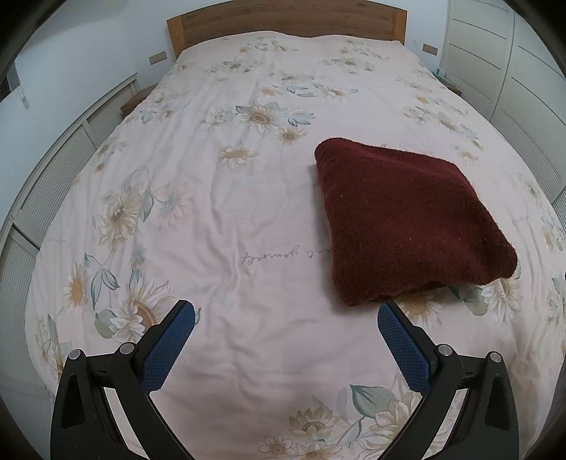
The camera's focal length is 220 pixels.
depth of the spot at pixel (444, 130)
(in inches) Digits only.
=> 17.4
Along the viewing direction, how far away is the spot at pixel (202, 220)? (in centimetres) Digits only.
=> 30.8
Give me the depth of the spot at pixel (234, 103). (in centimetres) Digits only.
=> 53.2
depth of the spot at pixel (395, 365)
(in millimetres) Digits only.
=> 196
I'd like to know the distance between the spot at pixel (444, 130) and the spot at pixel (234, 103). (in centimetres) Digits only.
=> 61.4
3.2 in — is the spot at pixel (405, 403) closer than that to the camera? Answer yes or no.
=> no
